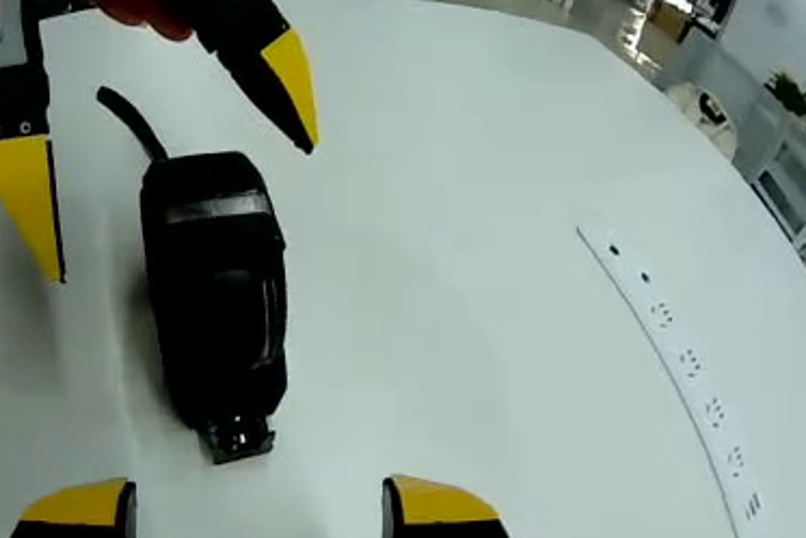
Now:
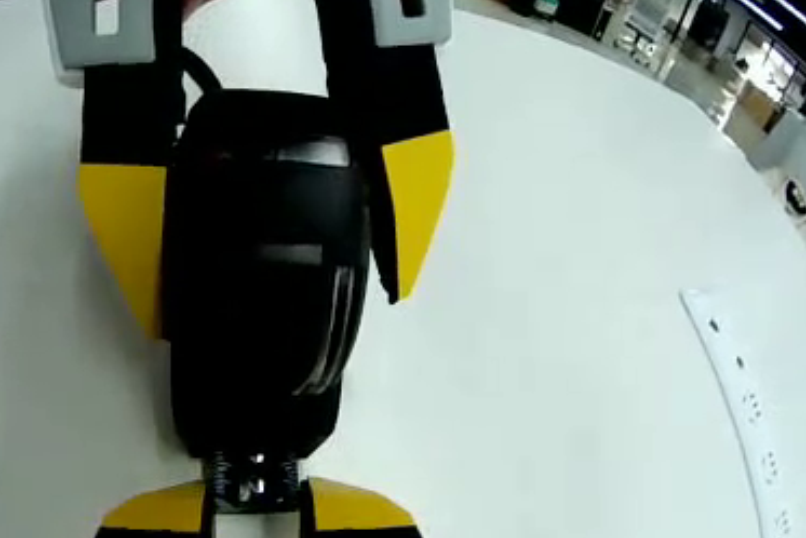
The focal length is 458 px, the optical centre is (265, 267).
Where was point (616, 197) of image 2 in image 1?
[508, 146]
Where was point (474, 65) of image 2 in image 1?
[365, 48]
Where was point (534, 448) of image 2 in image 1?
[452, 367]
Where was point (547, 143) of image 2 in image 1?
[438, 110]
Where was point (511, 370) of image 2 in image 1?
[421, 310]
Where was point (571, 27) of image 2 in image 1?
out of view
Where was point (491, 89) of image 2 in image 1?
[382, 68]
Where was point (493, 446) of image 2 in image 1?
[416, 370]
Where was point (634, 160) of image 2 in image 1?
[525, 108]
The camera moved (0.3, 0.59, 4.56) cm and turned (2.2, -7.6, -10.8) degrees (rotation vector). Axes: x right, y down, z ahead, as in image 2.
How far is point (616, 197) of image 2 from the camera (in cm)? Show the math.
In image 1: (508, 146)
Lens distortion: too large to triangulate
Depth by eye: about 24.6 cm
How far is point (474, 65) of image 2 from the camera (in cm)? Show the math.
In image 1: (365, 48)
Lens distortion: too large to triangulate
Depth by eye: about 34.4 cm
